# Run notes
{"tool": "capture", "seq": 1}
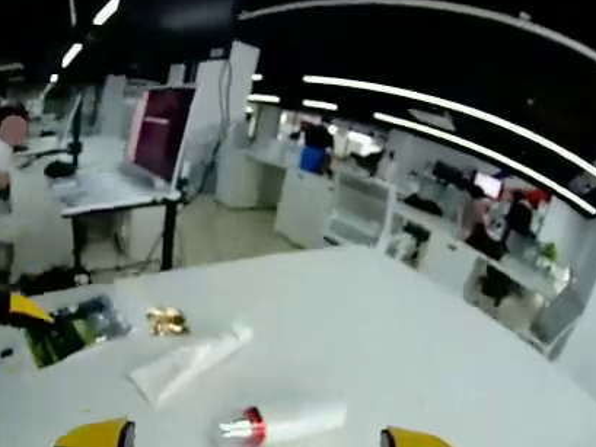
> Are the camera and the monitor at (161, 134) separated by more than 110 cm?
Nope.
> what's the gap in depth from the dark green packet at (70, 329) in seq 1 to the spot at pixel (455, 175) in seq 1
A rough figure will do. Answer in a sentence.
The depth of the spot at pixel (455, 175) in seq 1 exceeds that of the dark green packet at (70, 329) in seq 1 by 398 cm.
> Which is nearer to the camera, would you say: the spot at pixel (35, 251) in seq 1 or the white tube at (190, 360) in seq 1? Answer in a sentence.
Out of the spot at pixel (35, 251) in seq 1 and the white tube at (190, 360) in seq 1, closest to the camera is the white tube at (190, 360) in seq 1.
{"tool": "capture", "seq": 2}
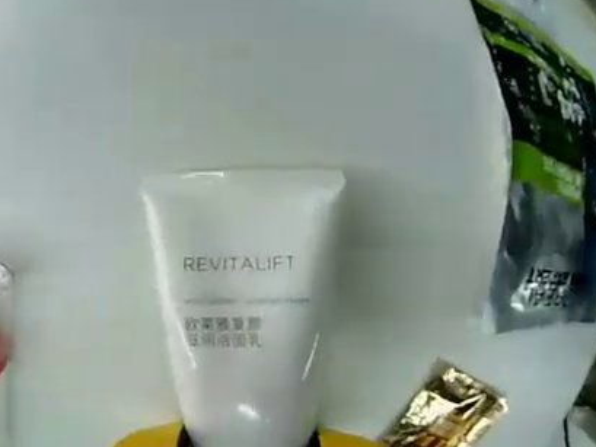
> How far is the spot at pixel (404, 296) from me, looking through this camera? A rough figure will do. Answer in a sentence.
In this image, the depth of the spot at pixel (404, 296) is roughly 11 cm.
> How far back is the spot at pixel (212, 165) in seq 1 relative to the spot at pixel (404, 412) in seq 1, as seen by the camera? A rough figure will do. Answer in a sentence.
The camera's distance to the spot at pixel (212, 165) in seq 1 is greater than its distance to the spot at pixel (404, 412) in seq 1 by 365 cm.
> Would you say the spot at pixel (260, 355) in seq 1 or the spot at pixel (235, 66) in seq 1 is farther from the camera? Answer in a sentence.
Between the spot at pixel (260, 355) in seq 1 and the spot at pixel (235, 66) in seq 1, the more distant from the lens is the spot at pixel (235, 66) in seq 1.
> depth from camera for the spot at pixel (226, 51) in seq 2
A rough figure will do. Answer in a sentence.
In camera coordinates, the spot at pixel (226, 51) in seq 2 has a depth of 9 cm.
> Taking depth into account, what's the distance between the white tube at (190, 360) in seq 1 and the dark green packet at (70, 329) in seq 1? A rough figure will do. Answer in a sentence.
As the crow flies, the white tube at (190, 360) in seq 1 to the dark green packet at (70, 329) in seq 1 is 19 cm.
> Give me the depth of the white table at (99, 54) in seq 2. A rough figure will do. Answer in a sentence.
As far as I can tell, the white table at (99, 54) in seq 2 is 8 cm from the camera.
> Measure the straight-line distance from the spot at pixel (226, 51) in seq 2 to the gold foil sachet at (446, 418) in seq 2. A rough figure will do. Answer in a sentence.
Between the spot at pixel (226, 51) in seq 2 and the gold foil sachet at (446, 418) in seq 2, the distance is 18 cm.
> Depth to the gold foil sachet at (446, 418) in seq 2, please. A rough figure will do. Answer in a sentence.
The gold foil sachet at (446, 418) in seq 2 is at a depth of 11 cm.
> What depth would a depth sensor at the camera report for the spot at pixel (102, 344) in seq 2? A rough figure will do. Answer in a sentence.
The scene depth at the spot at pixel (102, 344) in seq 2 is 9 cm.
